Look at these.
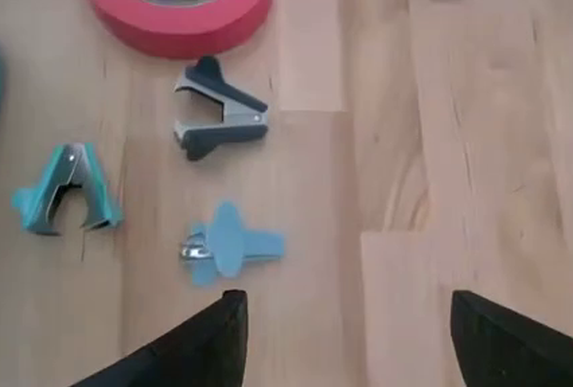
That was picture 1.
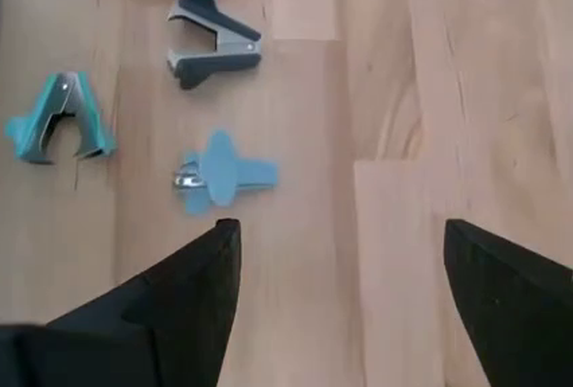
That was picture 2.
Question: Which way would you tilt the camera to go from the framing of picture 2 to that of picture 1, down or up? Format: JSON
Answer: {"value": "up"}

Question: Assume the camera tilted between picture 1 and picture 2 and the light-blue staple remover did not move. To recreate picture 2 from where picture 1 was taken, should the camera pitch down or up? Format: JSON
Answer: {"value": "down"}

